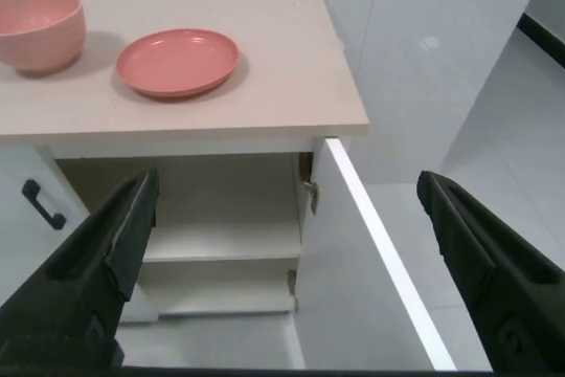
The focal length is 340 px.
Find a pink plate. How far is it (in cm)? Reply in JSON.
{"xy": [175, 63], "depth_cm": 49.1}
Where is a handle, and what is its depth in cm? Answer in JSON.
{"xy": [55, 220], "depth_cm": 56.4}
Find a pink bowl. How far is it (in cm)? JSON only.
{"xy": [28, 31], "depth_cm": 42.7}
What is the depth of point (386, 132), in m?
1.23
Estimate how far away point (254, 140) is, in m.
0.46
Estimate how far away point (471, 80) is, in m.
1.07
